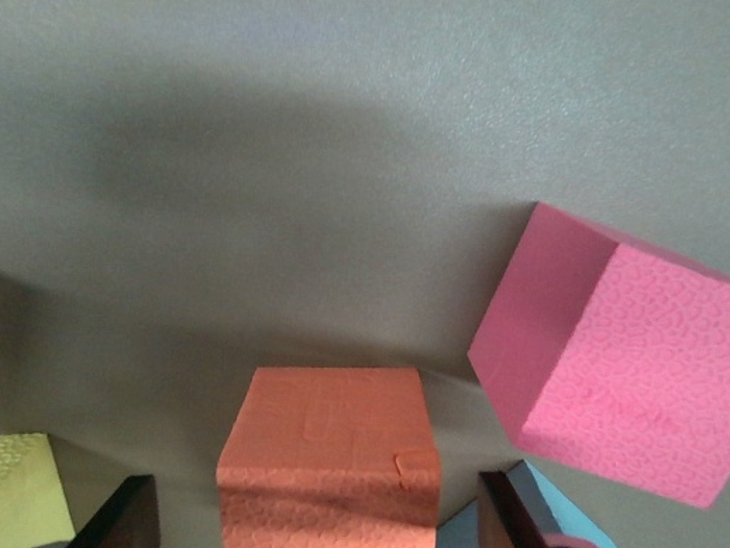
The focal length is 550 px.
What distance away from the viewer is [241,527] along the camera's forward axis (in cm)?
13.2

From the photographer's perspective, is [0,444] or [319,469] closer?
[319,469]

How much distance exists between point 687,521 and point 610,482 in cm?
3.8

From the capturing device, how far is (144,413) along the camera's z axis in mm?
200

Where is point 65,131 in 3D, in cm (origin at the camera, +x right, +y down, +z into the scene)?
(-9.6, -4.5, 17.2)

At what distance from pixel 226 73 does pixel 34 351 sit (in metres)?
0.12

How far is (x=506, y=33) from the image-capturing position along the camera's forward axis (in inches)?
6.56

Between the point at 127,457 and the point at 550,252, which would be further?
the point at 127,457

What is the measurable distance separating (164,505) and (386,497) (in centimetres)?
12.4

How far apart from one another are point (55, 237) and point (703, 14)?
217 millimetres

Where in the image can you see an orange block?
(327, 493)

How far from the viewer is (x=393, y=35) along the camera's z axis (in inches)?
6.54

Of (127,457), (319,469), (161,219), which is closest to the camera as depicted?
(319,469)

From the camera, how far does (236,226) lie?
18.1 centimetres

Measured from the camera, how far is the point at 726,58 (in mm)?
170

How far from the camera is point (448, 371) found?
198mm

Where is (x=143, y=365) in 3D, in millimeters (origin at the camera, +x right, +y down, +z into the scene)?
(-80, 33, 195)

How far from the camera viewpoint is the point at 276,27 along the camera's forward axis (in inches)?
6.49
